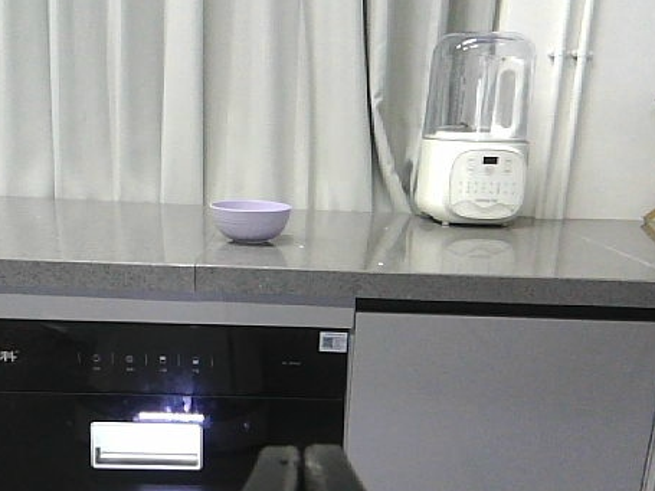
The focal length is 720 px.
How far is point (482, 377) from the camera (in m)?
1.052
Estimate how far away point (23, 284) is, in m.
0.983
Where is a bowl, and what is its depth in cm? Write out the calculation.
Location: (252, 221)
Edges: (215, 221), (285, 221)
Size in the image = 285 - 215 = 70 px
Physical size ≈ 11.1 cm
Distance = focal length * physical size / size in the image = 720 * 11.1 / 70 = 114.2 cm
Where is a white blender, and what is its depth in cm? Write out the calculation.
Location: (470, 177)
Edges: (466, 222), (481, 33)
Size in the image = sqrt((481 - 466)^2 + (222 - 33)^2) = 190 px
Physical size ≈ 36.3 cm
Distance = focal length * physical size / size in the image = 720 * 36.3 / 190 = 137.6 cm
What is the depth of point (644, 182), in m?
1.606
